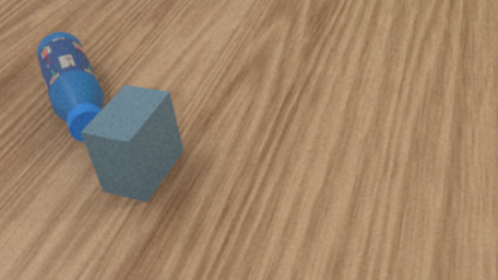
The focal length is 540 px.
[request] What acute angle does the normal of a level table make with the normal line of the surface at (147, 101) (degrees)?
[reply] 0 deg.
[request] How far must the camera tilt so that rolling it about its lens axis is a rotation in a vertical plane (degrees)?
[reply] 40 deg.
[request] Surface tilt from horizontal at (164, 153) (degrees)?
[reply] 90 deg.
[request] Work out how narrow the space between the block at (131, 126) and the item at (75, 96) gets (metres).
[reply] 0.026 m.
